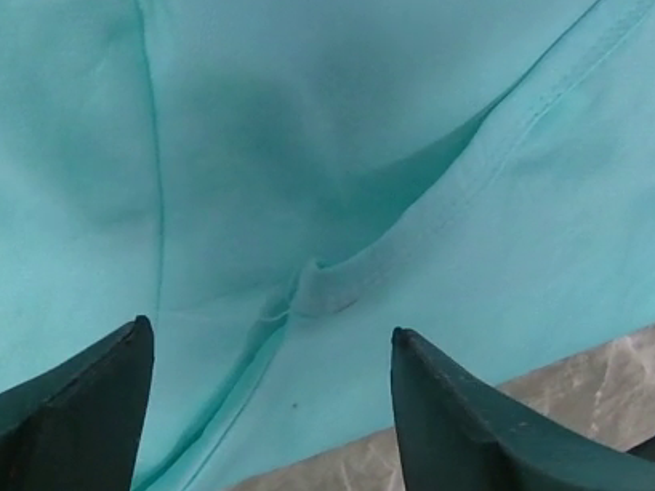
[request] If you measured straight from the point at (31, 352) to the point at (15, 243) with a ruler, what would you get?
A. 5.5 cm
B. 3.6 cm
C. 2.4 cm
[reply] B
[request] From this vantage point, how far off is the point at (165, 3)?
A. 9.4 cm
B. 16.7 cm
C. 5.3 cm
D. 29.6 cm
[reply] B
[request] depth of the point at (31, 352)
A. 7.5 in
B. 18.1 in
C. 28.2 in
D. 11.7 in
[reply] A
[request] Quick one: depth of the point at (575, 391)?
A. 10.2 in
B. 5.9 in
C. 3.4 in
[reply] A
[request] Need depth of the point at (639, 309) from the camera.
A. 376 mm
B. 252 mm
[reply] B
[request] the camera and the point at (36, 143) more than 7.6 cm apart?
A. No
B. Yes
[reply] B
